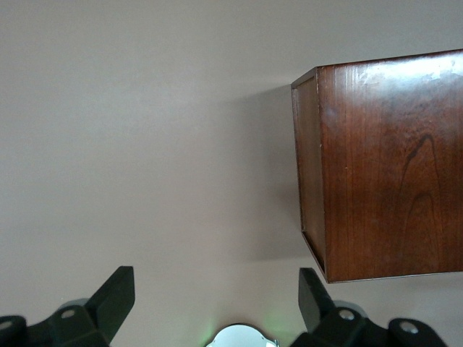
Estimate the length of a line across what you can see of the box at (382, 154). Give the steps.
Real size ≈ 33.8 cm
Edge pixels: (376, 60), (391, 276)
Size in the image = √((391 − 376)² + (276 − 60)²) = 217 px
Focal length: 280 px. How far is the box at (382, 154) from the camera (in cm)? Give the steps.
Distance = focal length × real size ÷ size in the image = 280 × 33.8 ÷ 217 = 43.6 cm
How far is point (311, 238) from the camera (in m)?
0.571
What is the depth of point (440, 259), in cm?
44.7
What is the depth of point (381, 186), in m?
0.427
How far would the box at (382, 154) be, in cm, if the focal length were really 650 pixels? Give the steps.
Distance = focal length × real size ÷ size in the image = 650 × 33.8 ÷ 217 = 101.2 cm
